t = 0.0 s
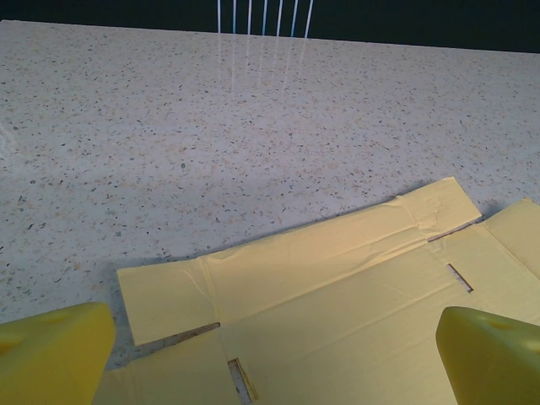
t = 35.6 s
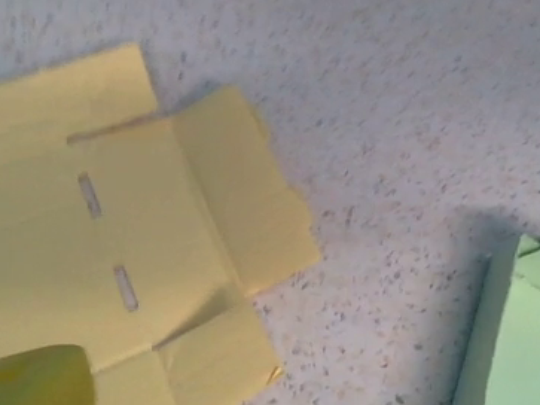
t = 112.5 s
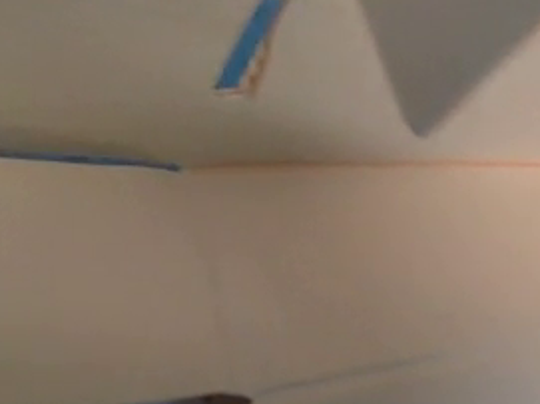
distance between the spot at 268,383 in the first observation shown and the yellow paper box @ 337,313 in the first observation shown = 52 mm.
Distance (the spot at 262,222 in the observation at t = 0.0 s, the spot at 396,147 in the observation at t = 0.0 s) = 147 mm.
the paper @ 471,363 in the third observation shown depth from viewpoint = 155 mm.
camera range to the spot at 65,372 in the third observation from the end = 75 mm.
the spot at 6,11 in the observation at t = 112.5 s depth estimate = 103 mm.
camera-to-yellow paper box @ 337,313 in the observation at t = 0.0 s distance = 179 mm.
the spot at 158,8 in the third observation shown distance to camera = 107 mm.
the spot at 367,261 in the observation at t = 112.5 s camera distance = 151 mm.
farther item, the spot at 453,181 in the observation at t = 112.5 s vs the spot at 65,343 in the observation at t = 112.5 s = The spot at 453,181 in the observation at t = 112.5 s.
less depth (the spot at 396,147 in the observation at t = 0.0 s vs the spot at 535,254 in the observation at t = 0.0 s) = The spot at 535,254 in the observation at t = 0.0 s.
